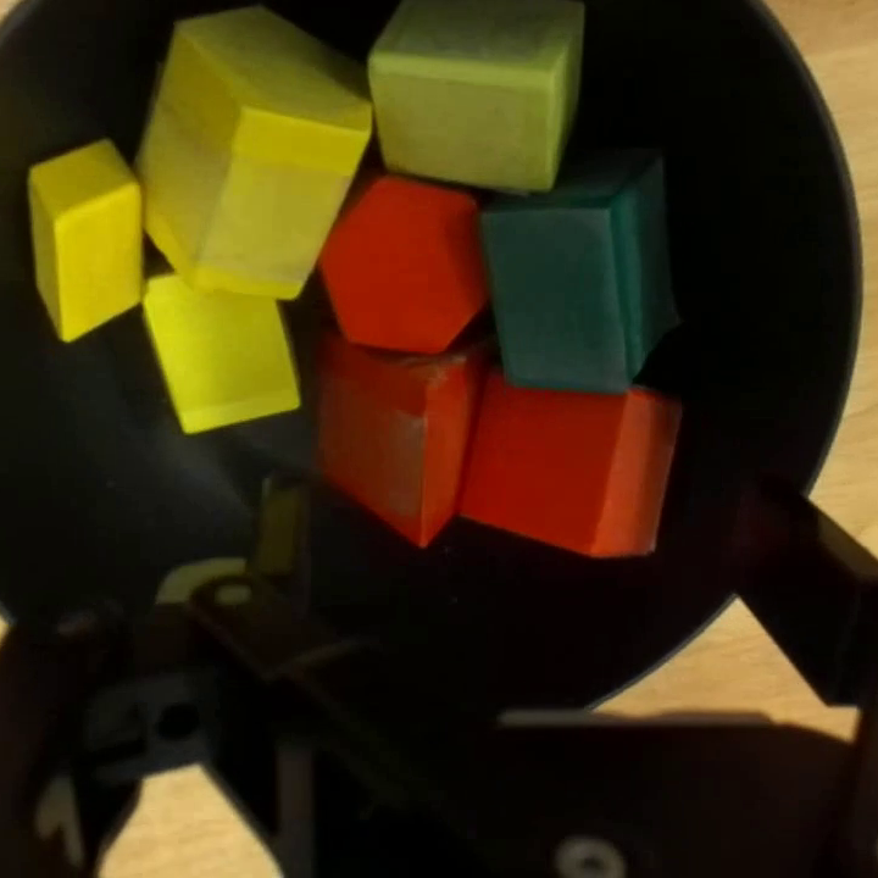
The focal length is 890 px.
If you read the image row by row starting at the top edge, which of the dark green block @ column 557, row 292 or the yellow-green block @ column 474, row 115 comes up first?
the yellow-green block
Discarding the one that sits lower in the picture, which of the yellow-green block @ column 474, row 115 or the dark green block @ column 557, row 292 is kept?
the yellow-green block
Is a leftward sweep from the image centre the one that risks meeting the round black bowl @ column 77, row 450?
yes
